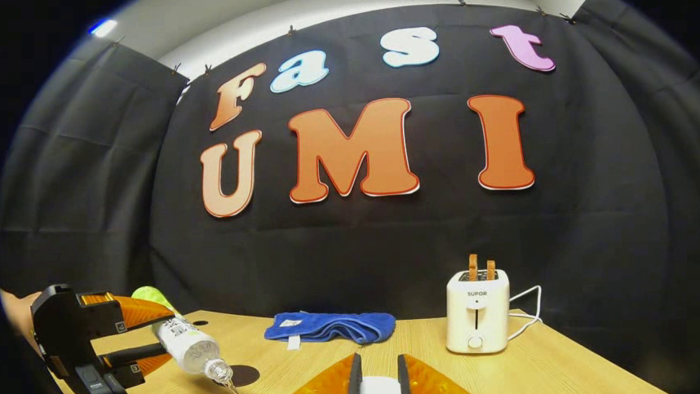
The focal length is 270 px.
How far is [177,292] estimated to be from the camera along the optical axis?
33.25 inches

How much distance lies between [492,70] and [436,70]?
0.165m

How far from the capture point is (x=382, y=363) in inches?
15.34

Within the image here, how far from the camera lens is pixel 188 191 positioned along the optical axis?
2.996 feet

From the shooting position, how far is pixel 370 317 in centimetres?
59.6

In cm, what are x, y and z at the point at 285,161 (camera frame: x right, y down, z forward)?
(-19.6, -12.6, 77.8)

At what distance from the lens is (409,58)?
70.8 cm

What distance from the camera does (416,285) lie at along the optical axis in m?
0.617

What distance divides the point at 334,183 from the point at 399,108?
0.968 ft

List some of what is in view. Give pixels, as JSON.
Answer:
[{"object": "lid", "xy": [380, 391]}]

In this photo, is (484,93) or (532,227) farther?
(484,93)

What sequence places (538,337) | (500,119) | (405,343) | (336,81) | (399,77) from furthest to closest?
(336,81), (399,77), (500,119), (405,343), (538,337)

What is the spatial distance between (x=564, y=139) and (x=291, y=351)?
895 mm

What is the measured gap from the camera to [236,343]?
51.9cm

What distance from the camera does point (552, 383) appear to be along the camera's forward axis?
186 mm

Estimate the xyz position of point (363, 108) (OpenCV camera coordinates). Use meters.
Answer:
(0.033, -0.297, 0.722)

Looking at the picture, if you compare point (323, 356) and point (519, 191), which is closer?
point (323, 356)

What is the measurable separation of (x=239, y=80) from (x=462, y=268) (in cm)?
121.0
